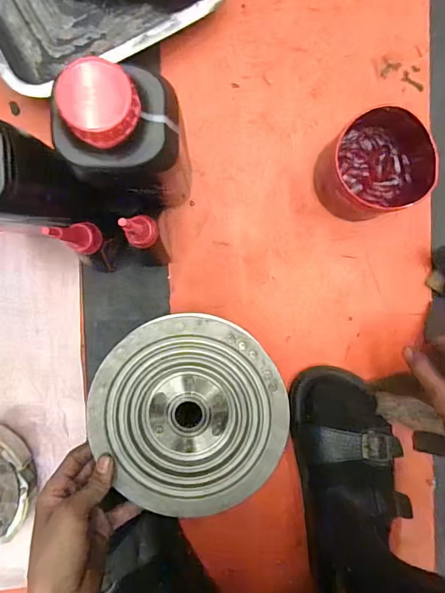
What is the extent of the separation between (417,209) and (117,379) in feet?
1.21

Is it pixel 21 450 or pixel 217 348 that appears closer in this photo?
pixel 217 348

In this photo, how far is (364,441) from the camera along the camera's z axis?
435 millimetres

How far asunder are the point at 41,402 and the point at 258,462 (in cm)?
26.0

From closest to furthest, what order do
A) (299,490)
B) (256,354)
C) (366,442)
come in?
(256,354) → (366,442) → (299,490)

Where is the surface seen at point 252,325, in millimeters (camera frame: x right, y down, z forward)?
(34, 33, 469)

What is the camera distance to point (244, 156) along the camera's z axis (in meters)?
0.46

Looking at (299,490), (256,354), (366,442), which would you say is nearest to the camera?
(256,354)

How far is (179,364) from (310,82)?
0.35 m

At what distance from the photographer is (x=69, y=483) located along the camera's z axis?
37.5 cm

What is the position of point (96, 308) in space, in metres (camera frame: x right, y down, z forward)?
(-0.145, 0.014, 0.463)

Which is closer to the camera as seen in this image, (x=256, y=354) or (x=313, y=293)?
(x=256, y=354)

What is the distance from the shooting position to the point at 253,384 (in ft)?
1.25

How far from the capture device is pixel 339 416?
44.8 cm

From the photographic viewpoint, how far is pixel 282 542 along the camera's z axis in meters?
0.46

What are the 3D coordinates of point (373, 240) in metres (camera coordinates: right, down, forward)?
(0.171, -0.064, 0.462)

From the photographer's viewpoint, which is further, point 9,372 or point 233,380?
point 9,372

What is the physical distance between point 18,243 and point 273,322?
0.30 m

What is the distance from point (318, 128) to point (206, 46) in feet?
0.51

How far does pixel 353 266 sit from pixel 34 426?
1.346 ft

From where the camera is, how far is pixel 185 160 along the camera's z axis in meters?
0.45

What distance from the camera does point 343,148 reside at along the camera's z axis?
43.7 cm

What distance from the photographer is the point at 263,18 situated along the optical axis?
44.6 cm
